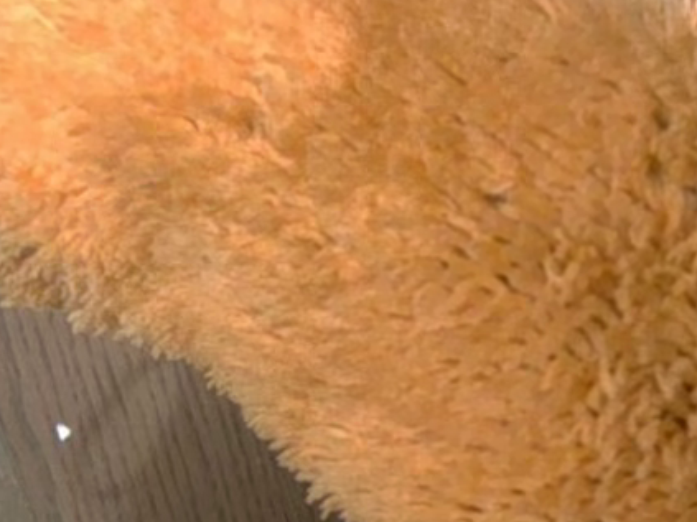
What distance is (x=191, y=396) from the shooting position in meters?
0.47

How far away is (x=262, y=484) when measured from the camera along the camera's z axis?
1.582 ft

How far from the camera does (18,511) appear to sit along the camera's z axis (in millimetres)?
507

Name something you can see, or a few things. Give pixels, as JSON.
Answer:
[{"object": "orange fuzzy cloth", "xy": [462, 249]}]

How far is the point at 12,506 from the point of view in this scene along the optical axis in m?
0.51
